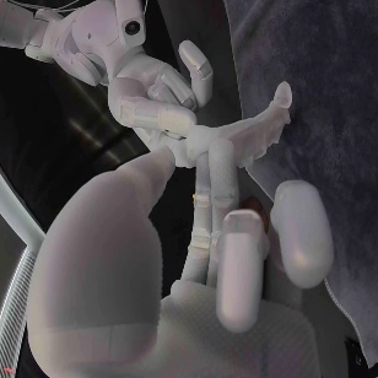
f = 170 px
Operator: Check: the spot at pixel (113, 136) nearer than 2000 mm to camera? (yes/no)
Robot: yes
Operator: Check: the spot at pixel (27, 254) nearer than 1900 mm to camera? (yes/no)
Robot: yes
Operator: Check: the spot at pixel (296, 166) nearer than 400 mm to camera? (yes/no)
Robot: yes
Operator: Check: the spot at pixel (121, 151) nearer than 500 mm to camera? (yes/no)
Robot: no
